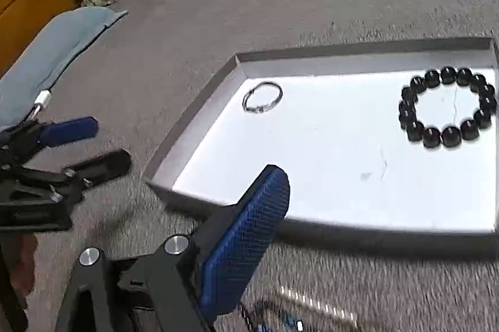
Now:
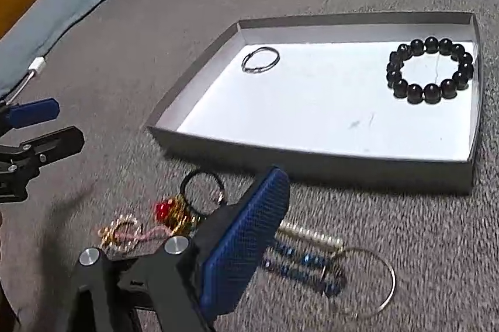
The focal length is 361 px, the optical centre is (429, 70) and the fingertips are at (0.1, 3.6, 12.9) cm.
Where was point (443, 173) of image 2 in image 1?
[468, 241]
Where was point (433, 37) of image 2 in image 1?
[449, 66]
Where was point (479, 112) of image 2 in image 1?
out of view
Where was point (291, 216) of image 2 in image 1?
[299, 284]
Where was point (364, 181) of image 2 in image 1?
[378, 246]
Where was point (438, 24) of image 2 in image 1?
[454, 51]
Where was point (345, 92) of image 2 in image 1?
[354, 133]
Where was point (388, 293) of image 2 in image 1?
out of view
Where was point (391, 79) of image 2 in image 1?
[404, 121]
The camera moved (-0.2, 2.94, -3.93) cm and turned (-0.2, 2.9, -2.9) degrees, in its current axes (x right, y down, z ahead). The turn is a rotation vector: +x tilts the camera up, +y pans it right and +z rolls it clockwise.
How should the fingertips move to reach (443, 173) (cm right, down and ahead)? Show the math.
Match in image 1: (468, 241)
Lens distortion: too large to triangulate
Depth ≈ 22.1 cm
Right of the camera ≈ 0.9 cm
Down from the camera ≈ 6.5 cm
From the fingertips = (right, down, depth) - fingertips = (0.9, 6.5, 22.1) - (0.1, 3.6, 12.9) = (0.8, 2.9, 9.2) cm
Between the fingers? no
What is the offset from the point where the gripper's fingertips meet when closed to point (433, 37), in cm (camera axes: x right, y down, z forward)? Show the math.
Match in image 1: (449, 66)
Lens distortion: small
Corrected for the turn = (449, 66) rotated by (0.2, -2.9, 2.9) degrees = (431, 65)
Shift in y = 65 - 37 = 28 px
Pixels from centre = 65 - 70 = -5 px
Depth = (focal length * move down - pixels from centre * move ahead) / shift = (361 * 2.94 - (-5) * (-3.93)) / 28 = (1061.34 - 19.65) / 28 = 1041.69 / 28 = 37.2 cm
Right of the camera = (x - centre x) * depth / focal length = (433 - 429) * 37.2 / 361 = 0.4 cm
Down from the camera = (y - centre y) * depth / focal length = (37 - 70) * 37.2 / 361 = -3.4 cm
From the fingertips = (right, down, depth) - fingertips = (0.4, -3.4, 37.2) - (0.1, 3.6, 12.9) = (0.3, -7.0, 24.3) cm
Between the fingers? no
